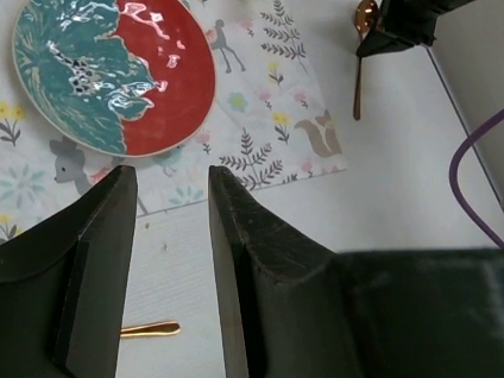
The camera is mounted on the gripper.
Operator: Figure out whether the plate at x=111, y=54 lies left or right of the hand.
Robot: left
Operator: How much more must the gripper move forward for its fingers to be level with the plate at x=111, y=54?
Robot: 279 millimeters
